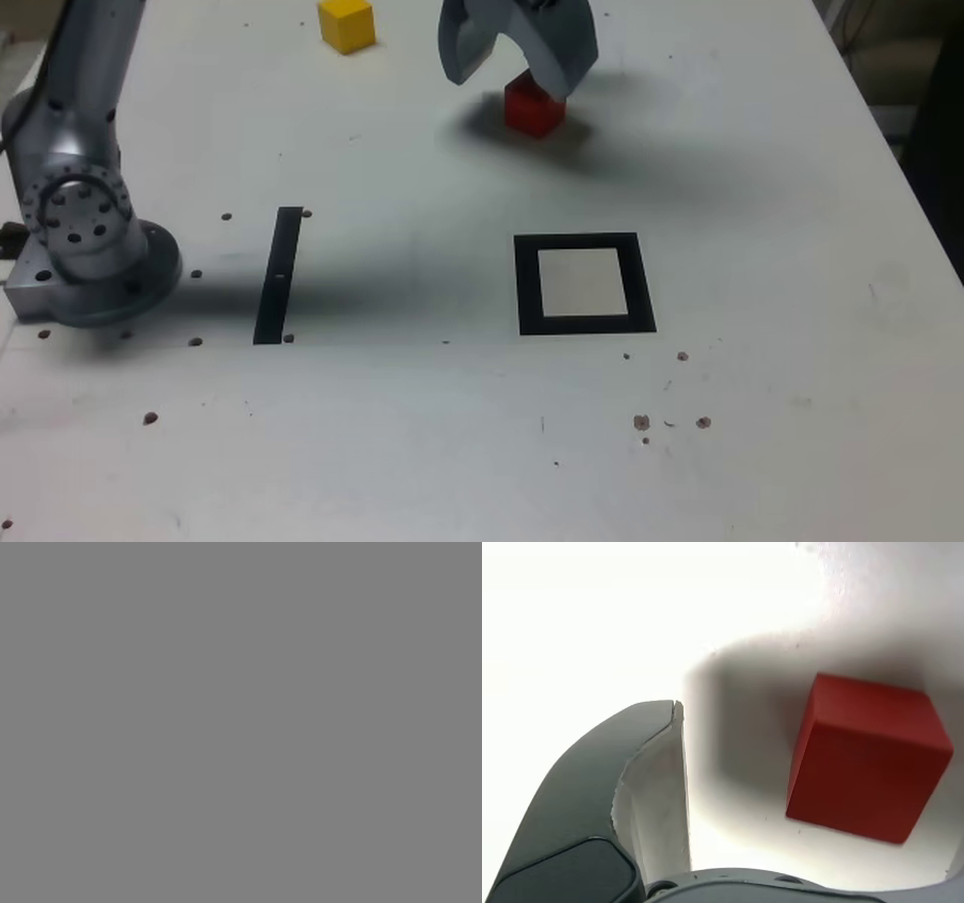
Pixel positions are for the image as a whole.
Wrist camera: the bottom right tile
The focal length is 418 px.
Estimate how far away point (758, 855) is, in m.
0.215
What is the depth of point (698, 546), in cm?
14.5
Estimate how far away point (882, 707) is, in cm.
13.5
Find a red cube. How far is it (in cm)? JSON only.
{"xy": [868, 755], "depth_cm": 12.4}
